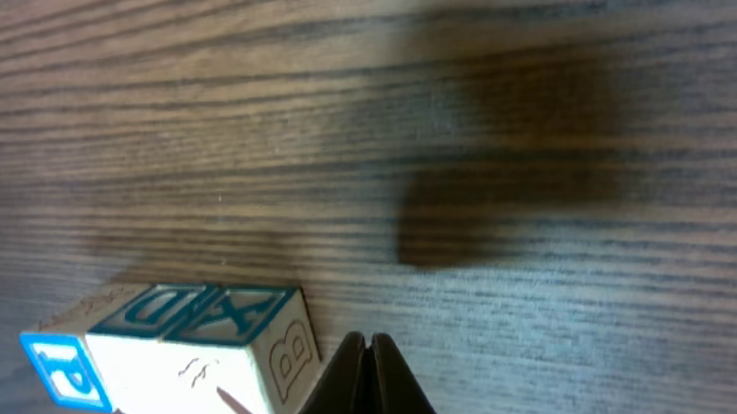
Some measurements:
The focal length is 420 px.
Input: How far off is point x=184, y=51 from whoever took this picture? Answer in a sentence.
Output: It's about 4.3 inches away.
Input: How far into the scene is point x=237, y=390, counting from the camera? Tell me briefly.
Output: 4.2 inches.
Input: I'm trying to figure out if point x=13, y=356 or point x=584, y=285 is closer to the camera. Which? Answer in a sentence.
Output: I'd say point x=584, y=285.
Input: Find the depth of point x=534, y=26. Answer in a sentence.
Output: The depth is 3.3 inches.
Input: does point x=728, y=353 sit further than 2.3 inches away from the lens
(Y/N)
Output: Y
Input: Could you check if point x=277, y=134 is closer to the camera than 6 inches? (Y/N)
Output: Y
